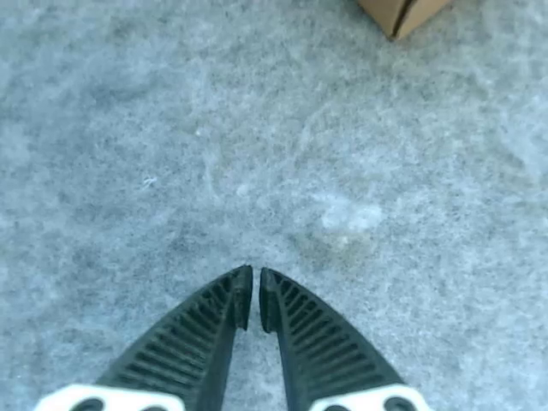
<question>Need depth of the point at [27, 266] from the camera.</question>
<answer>143 millimetres</answer>
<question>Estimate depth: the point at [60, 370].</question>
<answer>136 millimetres</answer>
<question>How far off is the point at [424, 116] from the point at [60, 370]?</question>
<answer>159 millimetres</answer>
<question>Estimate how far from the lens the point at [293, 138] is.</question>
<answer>144 millimetres</answer>
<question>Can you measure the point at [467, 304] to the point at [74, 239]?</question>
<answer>143 millimetres</answer>
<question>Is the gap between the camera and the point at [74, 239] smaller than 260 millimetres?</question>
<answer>Yes</answer>
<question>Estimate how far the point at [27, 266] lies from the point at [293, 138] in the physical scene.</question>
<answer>109 millimetres</answer>
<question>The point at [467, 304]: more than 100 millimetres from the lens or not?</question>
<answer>Yes</answer>
